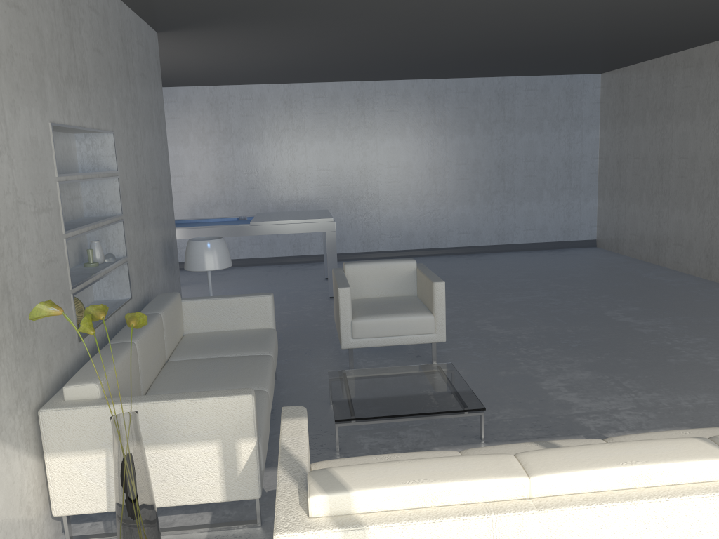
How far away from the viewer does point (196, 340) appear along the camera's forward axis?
12.9ft

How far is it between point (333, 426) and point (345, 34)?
133 inches

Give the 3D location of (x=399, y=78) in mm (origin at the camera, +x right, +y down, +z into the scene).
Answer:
(543, -2607, 8515)

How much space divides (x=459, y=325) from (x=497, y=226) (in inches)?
161

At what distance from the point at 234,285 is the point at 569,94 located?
543 centimetres

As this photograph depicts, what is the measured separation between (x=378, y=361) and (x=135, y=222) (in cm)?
193

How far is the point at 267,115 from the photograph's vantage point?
337 inches

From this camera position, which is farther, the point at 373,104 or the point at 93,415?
the point at 373,104

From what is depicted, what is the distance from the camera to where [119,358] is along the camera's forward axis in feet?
8.89

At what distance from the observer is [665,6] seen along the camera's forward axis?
472 centimetres

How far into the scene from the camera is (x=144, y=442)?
2383mm

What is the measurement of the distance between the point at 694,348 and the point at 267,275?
16.8 ft

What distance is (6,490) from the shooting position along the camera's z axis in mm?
2117

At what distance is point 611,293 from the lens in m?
6.33

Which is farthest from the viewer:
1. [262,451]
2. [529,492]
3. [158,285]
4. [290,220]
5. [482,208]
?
[482,208]

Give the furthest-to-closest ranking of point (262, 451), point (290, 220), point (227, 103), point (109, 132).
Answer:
point (227, 103) → point (290, 220) → point (109, 132) → point (262, 451)

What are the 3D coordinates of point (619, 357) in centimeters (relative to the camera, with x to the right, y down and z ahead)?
(184, 62, 441)

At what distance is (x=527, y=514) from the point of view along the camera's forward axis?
1.55 metres

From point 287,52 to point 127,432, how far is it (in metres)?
4.78

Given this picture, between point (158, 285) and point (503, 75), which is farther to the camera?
point (503, 75)

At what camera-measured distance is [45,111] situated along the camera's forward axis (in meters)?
2.63

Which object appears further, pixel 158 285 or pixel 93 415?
pixel 158 285

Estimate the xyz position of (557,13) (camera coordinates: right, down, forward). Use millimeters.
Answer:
(1532, -1977, 4810)
